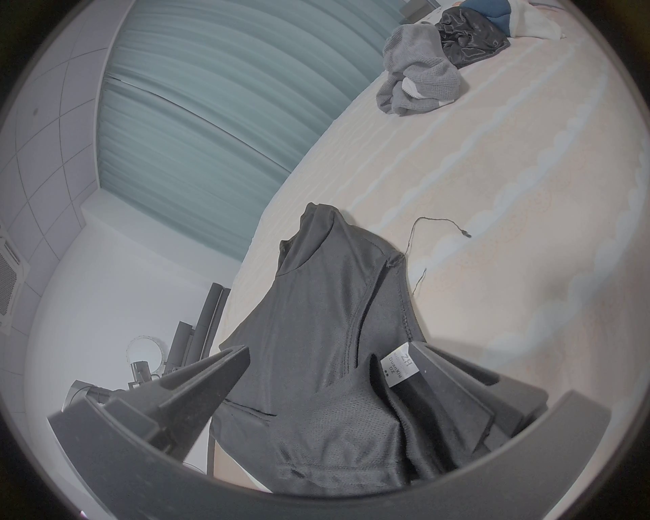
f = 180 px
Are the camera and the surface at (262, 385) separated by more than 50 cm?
No.
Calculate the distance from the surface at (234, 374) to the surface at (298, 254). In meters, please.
0.246 m.
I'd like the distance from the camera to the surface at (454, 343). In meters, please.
0.084 m.
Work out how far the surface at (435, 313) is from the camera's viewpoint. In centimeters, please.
10.2 cm.
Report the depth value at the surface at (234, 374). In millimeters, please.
73 mm.
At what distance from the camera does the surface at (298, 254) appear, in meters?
0.309 m.
